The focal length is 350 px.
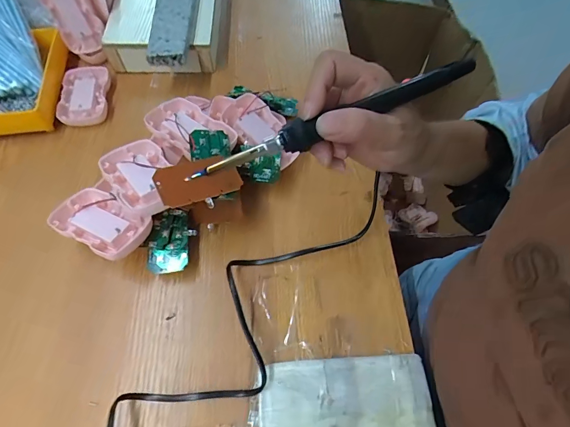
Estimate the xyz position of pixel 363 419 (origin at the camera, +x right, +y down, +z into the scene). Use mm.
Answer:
(62, 163, 275)

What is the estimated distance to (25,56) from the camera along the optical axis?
0.410 metres

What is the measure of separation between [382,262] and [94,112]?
0.375 m

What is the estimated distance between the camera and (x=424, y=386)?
0.955 ft

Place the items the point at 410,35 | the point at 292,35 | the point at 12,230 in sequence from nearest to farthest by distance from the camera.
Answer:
the point at 12,230, the point at 292,35, the point at 410,35

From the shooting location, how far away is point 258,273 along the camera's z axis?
0.337 m

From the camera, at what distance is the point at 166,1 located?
43.0 cm

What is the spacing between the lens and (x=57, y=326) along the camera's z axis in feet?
1.092

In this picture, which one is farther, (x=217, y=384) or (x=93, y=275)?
(x=93, y=275)

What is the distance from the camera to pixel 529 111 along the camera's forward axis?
0.332m

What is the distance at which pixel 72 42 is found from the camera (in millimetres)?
443

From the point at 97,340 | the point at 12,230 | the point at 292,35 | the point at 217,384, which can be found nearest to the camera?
the point at 217,384

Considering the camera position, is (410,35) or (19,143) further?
(410,35)

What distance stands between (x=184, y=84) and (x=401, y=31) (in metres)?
0.770

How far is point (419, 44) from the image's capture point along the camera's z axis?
107.7 centimetres

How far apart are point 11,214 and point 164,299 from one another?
229mm

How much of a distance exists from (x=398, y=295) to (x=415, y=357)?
5.6cm

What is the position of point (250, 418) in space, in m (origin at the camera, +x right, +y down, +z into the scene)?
(-0.028, 0.165, 0.278)

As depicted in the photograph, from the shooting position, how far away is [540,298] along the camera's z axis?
20.5 cm

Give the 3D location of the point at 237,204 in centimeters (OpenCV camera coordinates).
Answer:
(-4.6, -0.9, 33.4)

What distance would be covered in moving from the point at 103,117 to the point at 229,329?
299mm

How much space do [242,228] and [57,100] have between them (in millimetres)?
278
